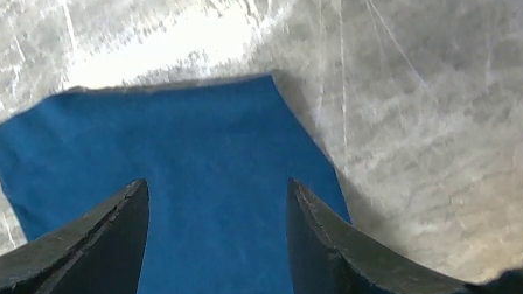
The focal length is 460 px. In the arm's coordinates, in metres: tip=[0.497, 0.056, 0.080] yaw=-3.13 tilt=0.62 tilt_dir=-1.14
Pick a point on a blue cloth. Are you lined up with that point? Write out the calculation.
Blue cloth: pixel (217, 149)
Where the gripper would land, going straight down: (257, 138)
Offset right in the image ~ -0.018 m
Offset up in the image ~ -0.007 m
Image right, in the arm's axes = (cos(yaw), sin(yaw)) = (cos(-3.13), sin(-3.13)) = (-1.000, -0.012)
Image up, in the arm's axes = (-sin(yaw), cos(yaw)) = (0.012, -1.000)
Move = offset right * image right + offset up * image up = -0.018 * (-1.000, -0.012) + (-0.007) * (0.012, -1.000) = (0.018, 0.007) m
New position = tip + move = (0.497, 0.056) + (0.018, 0.007) = (0.515, 0.063) m
Length of the move = sqrt(0.018**2 + 0.007**2) = 0.019 m
Lined up (within 0.02 m)? 0.019 < 0.02, so yes
